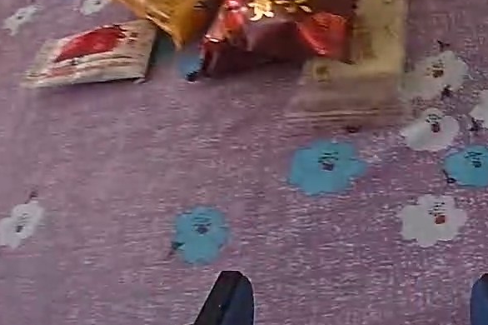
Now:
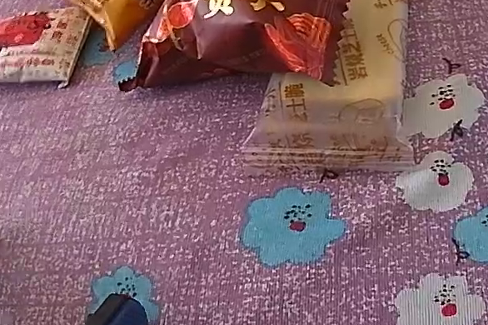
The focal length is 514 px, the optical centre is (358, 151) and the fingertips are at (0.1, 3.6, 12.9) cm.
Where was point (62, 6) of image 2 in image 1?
[130, 19]
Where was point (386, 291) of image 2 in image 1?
[394, 208]
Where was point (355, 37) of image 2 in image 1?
[366, 28]
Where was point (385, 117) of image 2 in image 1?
[390, 85]
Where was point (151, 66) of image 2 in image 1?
[212, 60]
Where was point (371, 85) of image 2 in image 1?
[379, 63]
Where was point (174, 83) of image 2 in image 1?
[230, 72]
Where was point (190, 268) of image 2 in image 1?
[250, 202]
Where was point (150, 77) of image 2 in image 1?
[211, 68]
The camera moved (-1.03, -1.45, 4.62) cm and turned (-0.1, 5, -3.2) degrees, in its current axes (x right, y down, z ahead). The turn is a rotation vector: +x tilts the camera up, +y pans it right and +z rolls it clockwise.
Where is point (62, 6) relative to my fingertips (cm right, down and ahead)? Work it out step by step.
Same point in image 1: (130, 19)
Lens distortion: too large to triangulate
Estimated depth: about 18.4 cm
Right of the camera: about -12.5 cm
Down from the camera: about -6.1 cm
From the fingertips = (right, down, depth) - fingertips = (-12.5, -6.1, 18.4) - (0.1, 3.6, 12.9) = (-12.6, -9.7, 5.5) cm
Between the fingers? no
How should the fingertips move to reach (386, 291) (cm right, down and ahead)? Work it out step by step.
Same point in image 1: (394, 208)
Lens distortion: small
Without the rotation = (394, 208) rotated by (0.1, -5, 3.2) degrees = (346, 208)
Shift in y = 208 - 291 = -83 px
Pixels from centre = 208 - 151 = 57 px
Depth = (focal length * move down - pixels from centre * move ahead) / shift = (514 * (-1.45) - 57 * 4.62) / (-83) = (-745.3 - 263.34) / (-83) = -1008.64 / (-83) = 12.2 cm
Right of the camera = (x - centre x) * depth / focal length = (386 - 358) * 12.2 / 514 = 0.7 cm
Down from the camera = (y - centre y) * depth / focal length = (291 - 151) * 12.2 / 514 = 3.3 cm
From the fingertips = (right, down, depth) - fingertips = (0.7, 3.3, 12.2) - (0.1, 3.6, 12.9) = (0.6, -0.3, -0.7) cm
Between the fingers? yes
